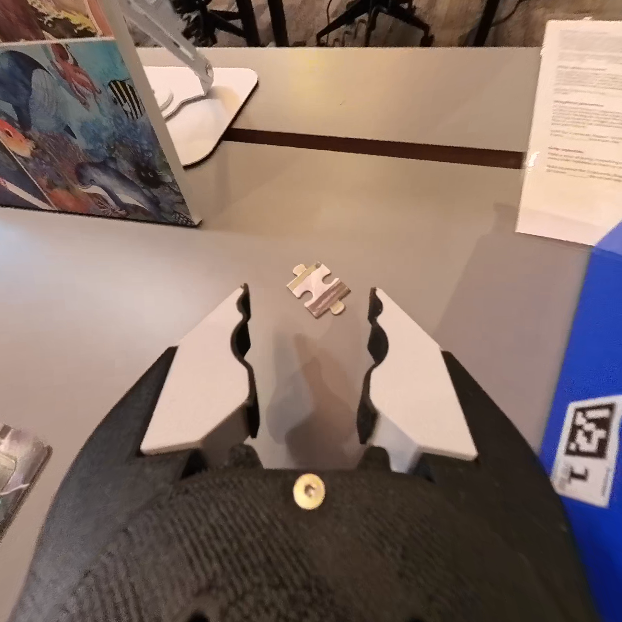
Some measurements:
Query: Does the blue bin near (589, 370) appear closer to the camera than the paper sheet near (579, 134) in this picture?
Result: Yes
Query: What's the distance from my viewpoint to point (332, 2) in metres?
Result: About 1.870 m
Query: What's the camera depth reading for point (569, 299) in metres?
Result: About 0.158 m
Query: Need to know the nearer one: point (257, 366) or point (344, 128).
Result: Point (257, 366)
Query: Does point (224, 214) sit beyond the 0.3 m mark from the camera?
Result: No
